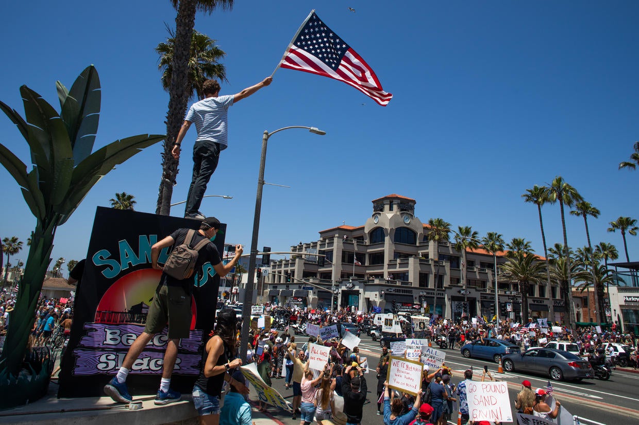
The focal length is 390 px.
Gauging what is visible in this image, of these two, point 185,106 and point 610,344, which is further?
point 610,344

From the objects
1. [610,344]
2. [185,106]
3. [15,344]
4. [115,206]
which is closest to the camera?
[15,344]

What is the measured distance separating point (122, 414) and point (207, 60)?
45.9 ft

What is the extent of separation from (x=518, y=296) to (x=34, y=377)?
64.8 metres

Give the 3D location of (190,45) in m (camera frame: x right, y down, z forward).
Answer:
(-3.28, -4.25, 9.93)

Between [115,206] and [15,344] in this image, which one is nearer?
[15,344]

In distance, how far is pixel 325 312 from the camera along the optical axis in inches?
1774

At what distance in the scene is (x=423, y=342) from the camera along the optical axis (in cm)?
1109

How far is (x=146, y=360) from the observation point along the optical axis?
399 cm

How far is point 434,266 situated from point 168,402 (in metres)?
52.4

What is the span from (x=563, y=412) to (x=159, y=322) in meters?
6.62

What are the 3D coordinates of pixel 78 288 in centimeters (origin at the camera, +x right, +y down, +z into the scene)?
(-241, 76, 391)

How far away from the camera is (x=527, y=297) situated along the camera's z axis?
58.9 meters

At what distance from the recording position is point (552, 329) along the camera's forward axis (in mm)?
31781

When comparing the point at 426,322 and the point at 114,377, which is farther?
the point at 426,322

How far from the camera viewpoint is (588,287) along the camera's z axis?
65.0 m

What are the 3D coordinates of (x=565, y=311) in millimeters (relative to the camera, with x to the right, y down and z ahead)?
(33717, 13593, 53531)

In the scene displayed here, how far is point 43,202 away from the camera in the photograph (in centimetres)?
381

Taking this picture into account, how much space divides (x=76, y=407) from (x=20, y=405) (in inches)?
18.3

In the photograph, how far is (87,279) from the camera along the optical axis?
12.9 feet

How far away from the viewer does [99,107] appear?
4.31 meters

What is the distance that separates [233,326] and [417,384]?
5.07 metres

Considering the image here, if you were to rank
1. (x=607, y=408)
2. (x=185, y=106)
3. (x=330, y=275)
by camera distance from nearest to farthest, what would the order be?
(x=185, y=106)
(x=607, y=408)
(x=330, y=275)
